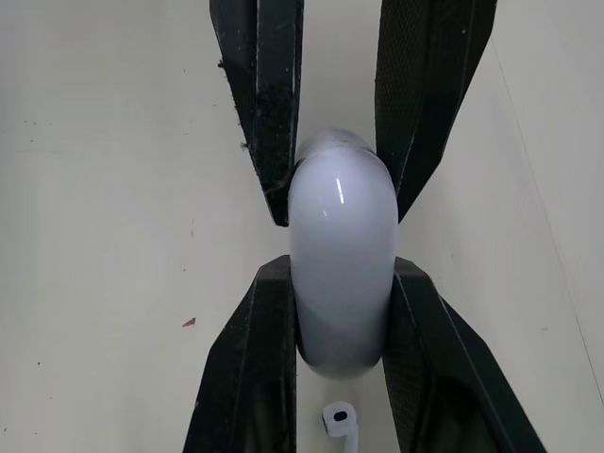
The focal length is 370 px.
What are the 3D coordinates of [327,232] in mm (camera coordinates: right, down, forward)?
(4, 1, 66)

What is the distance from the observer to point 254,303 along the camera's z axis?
2.65 inches

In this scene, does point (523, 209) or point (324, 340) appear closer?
point (324, 340)

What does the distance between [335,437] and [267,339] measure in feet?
0.345

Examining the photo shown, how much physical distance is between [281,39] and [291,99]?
1.0cm

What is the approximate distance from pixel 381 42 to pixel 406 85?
17 mm

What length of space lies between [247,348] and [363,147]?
45 mm

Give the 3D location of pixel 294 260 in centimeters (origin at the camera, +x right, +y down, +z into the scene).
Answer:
(-0.2, 0.7, 7.2)

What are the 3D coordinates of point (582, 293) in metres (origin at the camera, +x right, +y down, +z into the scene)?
(0.157, 0.038, 0.205)

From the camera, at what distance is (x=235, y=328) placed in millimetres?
65

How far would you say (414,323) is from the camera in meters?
0.064

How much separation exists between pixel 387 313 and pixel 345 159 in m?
0.032

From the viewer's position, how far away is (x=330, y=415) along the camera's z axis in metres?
0.144

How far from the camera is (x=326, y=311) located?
7.1 cm

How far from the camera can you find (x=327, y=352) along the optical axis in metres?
0.074

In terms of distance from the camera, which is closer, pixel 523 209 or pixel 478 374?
pixel 478 374

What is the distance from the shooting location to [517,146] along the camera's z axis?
0.221 m

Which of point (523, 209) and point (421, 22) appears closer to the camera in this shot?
point (421, 22)

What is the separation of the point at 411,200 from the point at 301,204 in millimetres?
27

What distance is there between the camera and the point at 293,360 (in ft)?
0.214

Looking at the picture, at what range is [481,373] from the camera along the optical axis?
6.0 centimetres
